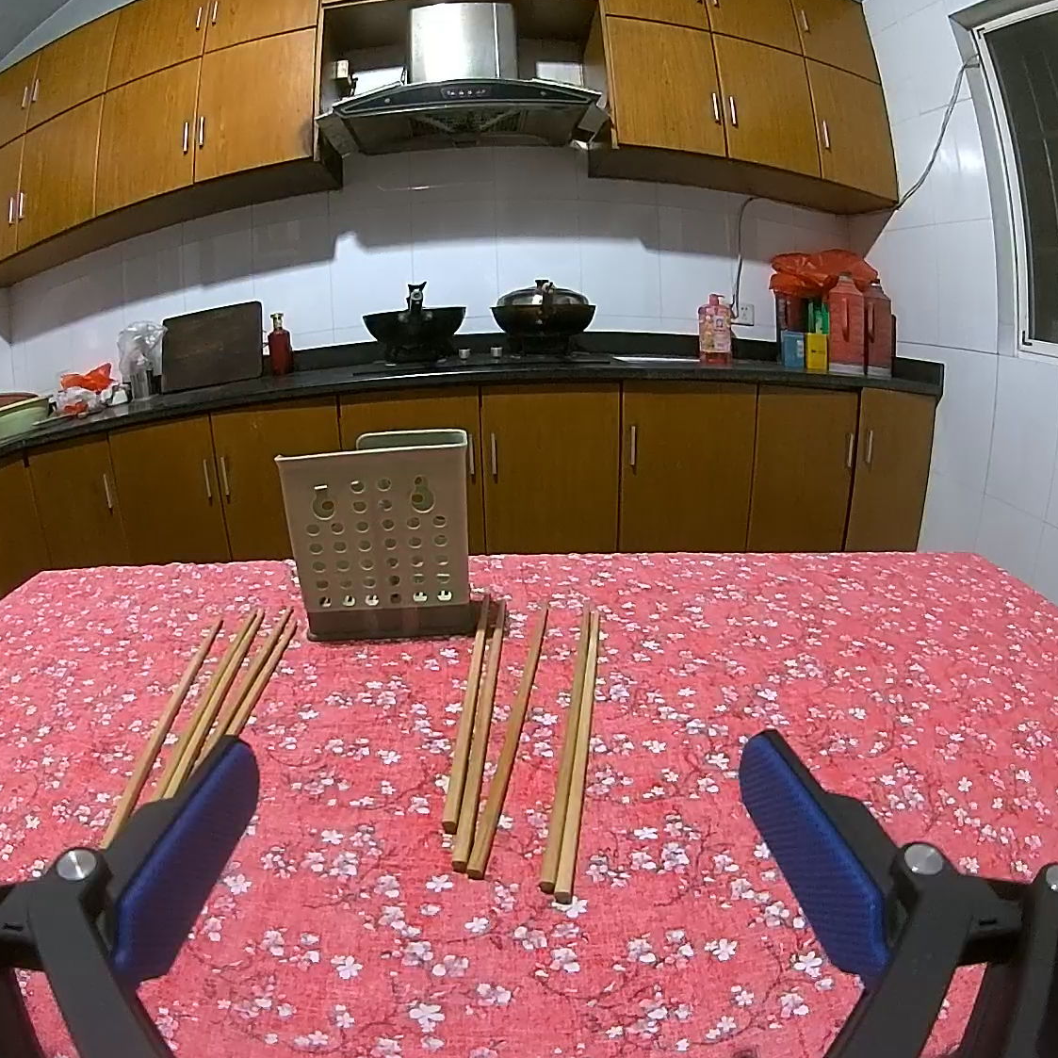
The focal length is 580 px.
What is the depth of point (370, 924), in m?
0.202
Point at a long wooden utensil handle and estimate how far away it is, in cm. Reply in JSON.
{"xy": [533, 656], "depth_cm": 38.9}
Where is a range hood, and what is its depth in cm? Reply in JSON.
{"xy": [460, 94], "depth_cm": 122.2}
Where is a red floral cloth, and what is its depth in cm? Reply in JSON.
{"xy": [361, 1004], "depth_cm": 16.6}
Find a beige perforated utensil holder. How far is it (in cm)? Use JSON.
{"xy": [376, 520], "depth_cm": 39.2}
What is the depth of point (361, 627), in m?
0.426
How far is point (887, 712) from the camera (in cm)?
30.7
